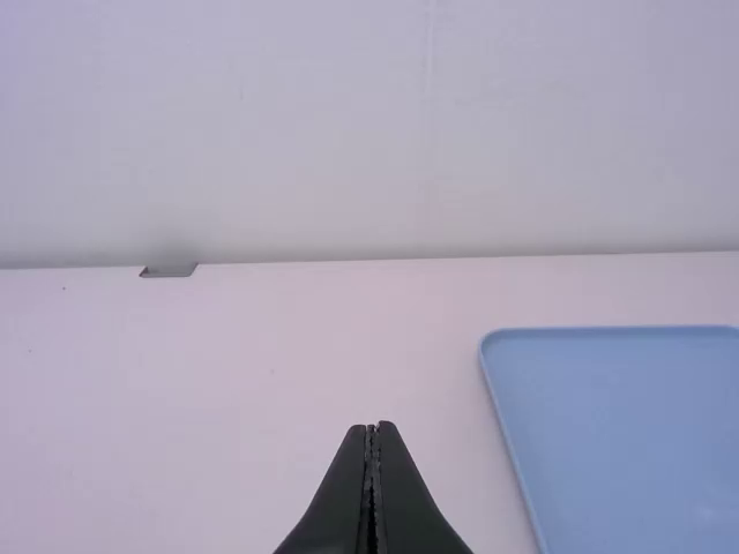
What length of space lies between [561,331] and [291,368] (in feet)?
0.838

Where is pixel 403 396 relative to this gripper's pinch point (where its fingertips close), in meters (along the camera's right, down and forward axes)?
(0.026, 0.059, 0.278)

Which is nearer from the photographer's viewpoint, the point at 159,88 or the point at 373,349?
the point at 373,349

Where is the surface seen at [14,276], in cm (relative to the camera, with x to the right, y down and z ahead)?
(-44.5, -0.8, 55.9)

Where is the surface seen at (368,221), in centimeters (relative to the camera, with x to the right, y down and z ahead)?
(-0.3, -7.8, 58.0)

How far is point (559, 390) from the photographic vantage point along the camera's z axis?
14.61 inches

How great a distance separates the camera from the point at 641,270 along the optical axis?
1.787 ft

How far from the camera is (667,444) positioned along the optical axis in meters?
0.323

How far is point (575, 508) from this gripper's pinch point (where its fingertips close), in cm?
25.1

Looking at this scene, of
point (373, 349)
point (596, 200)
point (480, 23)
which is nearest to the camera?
point (373, 349)

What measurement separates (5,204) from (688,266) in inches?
33.69

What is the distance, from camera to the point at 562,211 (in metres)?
0.576

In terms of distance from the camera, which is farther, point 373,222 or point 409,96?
point 373,222

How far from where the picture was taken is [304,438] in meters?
0.338

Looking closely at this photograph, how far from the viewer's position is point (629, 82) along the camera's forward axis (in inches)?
19.63

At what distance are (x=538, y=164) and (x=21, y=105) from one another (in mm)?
600

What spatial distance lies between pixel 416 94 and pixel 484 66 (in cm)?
7.8

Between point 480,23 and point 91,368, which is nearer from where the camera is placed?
point 91,368

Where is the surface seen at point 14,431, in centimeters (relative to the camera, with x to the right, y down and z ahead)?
(-27.5, 11.5, 34.6)

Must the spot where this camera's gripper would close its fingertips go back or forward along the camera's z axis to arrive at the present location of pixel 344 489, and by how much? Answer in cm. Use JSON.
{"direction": "back", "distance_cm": 2.9}

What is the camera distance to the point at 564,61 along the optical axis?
0.487m

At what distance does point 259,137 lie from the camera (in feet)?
1.725

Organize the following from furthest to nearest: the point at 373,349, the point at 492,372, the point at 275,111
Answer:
the point at 275,111 → the point at 373,349 → the point at 492,372

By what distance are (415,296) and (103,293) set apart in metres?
0.359

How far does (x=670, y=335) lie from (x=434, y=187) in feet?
0.974

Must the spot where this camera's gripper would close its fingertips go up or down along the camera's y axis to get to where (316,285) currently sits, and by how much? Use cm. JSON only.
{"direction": "up", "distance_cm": 3.1}

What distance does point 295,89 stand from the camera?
49.9 centimetres
